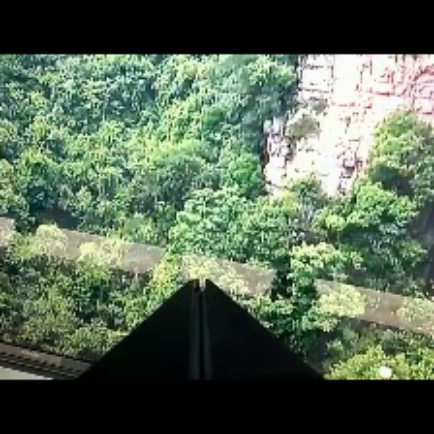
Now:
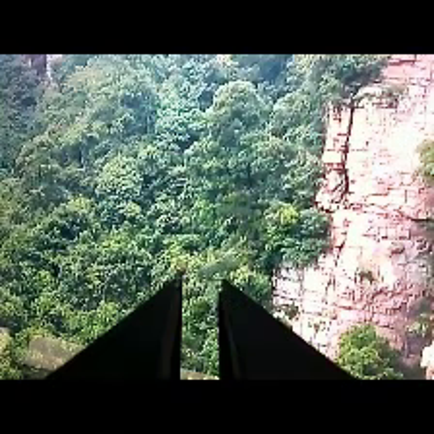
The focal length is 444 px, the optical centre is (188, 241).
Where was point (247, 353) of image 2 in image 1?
on the gripper
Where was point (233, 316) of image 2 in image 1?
on the gripper
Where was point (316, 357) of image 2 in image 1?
on the gripper
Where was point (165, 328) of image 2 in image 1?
on the gripper
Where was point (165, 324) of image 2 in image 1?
on the gripper
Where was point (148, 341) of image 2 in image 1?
on the gripper
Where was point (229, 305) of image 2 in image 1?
on the gripper
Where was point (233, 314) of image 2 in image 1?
on the gripper
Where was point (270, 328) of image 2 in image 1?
on the gripper
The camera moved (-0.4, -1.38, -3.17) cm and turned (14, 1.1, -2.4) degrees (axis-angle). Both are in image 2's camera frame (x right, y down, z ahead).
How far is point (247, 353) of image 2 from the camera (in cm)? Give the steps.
Same point in image 1: it moves with the camera, so can't triangulate
Estimated depth ≈ 11.5 cm
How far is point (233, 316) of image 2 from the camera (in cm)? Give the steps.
Same point in image 1: it moves with the camera, so can't triangulate
Estimated depth ≈ 13.3 cm
